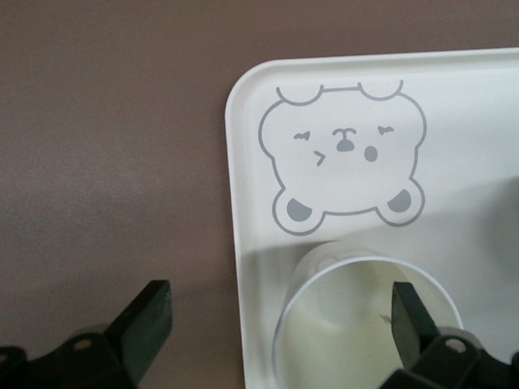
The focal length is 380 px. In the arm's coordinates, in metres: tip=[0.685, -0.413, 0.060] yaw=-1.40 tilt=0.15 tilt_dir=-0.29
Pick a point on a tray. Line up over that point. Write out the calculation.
Tray: pixel (476, 117)
Where the gripper would land: (281, 269)
Offset right in the image ≈ 0.124 m
Offset up in the image ≈ 0.090 m
Image right, in the arm's axes = (cos(yaw), sin(yaw)) = (cos(-1.40), sin(-1.40)) = (0.170, -0.985)
Image up, in the arm's axes = (-sin(yaw), cos(yaw)) = (0.985, 0.170)
Move = offset right × image right + offset up × image up = 0.124 × (0.170, -0.985) + 0.090 × (0.985, 0.170) = (0.110, -0.107) m
Goal = tip + move = (0.685, -0.413) + (0.110, -0.107) = (0.795, -0.520) m
Distance to move = √(0.110² + (-0.107)²) = 0.153 m
Lined up before moving (within 0.02 m)? 0.153 ≥ 0.02, so no
